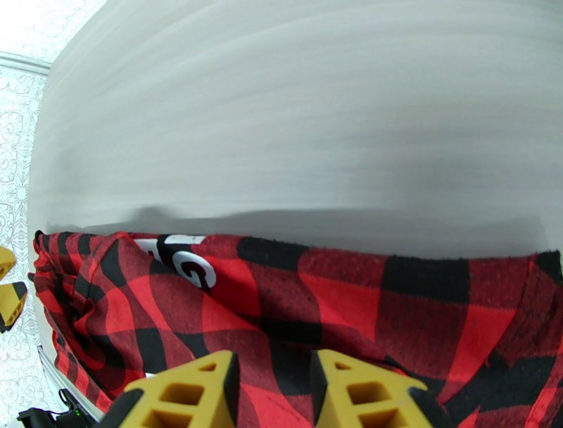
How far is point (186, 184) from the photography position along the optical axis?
7.90 inches

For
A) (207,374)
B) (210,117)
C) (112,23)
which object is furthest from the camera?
(112,23)

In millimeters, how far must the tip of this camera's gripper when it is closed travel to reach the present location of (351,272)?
49

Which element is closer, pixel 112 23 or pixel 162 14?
pixel 162 14

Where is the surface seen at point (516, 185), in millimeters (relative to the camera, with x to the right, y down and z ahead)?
(115, -15, 106)

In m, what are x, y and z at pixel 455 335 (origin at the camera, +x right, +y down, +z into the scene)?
(0.074, 0.050, 0.100)

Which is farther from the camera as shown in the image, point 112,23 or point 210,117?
point 112,23

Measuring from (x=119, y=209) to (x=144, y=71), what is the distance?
0.135 metres

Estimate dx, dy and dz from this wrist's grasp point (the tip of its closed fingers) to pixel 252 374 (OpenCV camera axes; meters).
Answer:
(-0.016, 0.028, 0.039)

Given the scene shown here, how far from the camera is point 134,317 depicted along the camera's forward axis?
197 millimetres

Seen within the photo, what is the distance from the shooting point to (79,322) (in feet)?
0.741

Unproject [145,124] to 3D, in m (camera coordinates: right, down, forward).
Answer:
(-0.117, -0.080, 0.228)

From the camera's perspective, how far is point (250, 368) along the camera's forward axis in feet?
0.426

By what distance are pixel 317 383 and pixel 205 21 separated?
25.8 cm

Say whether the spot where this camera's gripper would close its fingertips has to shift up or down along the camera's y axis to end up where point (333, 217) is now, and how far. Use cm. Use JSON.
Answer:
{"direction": "up", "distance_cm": 4.9}

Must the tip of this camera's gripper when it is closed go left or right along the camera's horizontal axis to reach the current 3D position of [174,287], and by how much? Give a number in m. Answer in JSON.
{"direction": "left", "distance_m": 0.062}

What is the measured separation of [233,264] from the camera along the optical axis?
0.154 m

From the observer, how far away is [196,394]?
67 millimetres

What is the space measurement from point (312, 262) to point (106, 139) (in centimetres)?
25.9

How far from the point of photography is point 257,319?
0.157 metres

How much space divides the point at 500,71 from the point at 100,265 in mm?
300

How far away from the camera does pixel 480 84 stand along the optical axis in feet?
0.368

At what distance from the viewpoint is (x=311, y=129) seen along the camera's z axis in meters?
0.158

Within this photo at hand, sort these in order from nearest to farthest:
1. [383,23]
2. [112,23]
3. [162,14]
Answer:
[383,23] → [162,14] → [112,23]

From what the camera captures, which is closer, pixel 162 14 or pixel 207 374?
pixel 207 374

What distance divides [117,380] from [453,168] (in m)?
0.300

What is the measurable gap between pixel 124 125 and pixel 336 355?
26.8cm
